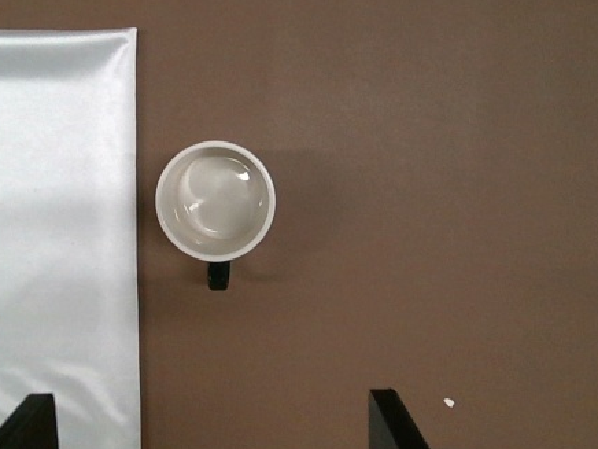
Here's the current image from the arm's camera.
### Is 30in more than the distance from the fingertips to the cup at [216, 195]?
Yep

